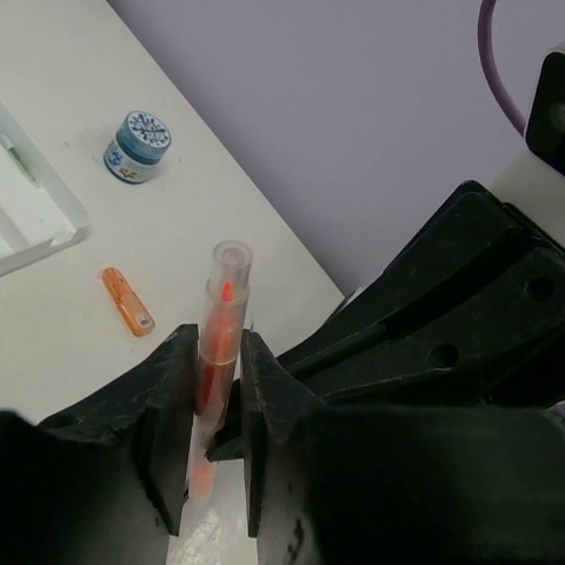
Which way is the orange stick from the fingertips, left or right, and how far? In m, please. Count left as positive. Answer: 0.115
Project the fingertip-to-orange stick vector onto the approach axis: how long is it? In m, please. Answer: 0.224
